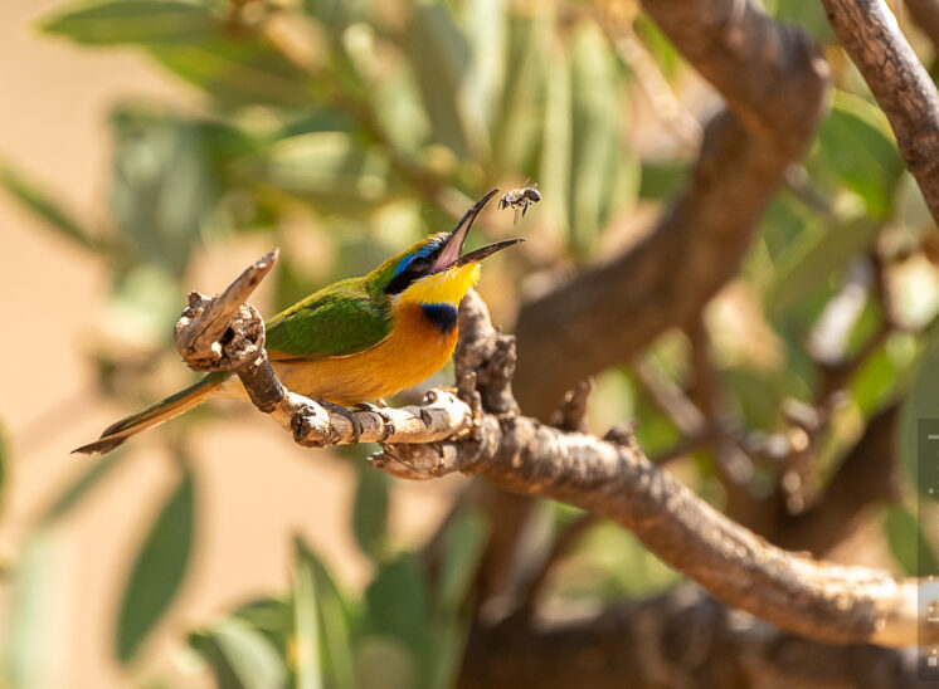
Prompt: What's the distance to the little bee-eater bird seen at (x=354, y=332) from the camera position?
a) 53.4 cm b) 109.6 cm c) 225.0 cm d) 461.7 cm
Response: a)

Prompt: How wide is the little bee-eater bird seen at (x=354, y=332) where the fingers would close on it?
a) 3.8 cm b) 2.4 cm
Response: a)

